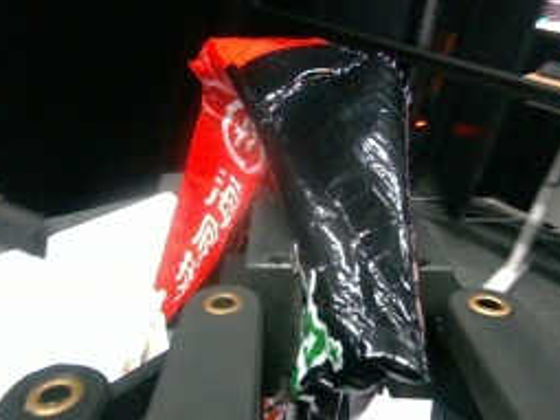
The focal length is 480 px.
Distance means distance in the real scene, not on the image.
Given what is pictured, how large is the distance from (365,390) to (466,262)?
191.9 centimetres

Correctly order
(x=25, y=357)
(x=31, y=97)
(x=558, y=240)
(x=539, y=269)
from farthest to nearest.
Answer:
(x=558, y=240) > (x=539, y=269) > (x=31, y=97) > (x=25, y=357)

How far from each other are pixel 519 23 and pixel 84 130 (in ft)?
4.498

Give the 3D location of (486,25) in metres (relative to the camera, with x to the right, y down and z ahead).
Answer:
(0.764, -0.683, 1.754)

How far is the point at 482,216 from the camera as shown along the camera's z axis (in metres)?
2.110

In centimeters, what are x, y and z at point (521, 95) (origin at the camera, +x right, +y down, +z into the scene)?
(52.2, -24.7, 102.6)

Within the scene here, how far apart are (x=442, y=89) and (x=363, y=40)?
3.517 ft

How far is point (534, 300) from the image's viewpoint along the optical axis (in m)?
1.704

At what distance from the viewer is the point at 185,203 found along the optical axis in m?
0.160

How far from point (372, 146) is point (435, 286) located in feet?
0.094

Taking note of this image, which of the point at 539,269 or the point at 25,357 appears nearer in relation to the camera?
the point at 25,357

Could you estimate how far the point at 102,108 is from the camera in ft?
4.359

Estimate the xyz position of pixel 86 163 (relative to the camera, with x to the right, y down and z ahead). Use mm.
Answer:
(-553, -132, 1363)

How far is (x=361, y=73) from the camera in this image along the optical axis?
4.20 inches

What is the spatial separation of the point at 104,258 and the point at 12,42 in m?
0.742

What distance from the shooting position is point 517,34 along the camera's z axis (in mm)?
1514

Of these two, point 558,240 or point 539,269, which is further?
point 558,240

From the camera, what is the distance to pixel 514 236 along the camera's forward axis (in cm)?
204.7

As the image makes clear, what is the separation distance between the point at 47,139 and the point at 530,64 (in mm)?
1486

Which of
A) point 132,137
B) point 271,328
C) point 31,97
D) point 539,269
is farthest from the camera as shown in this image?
point 539,269

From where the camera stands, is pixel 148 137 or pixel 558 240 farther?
pixel 558 240

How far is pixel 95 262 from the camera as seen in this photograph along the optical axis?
59.7 centimetres

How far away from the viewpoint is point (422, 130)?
2218 millimetres
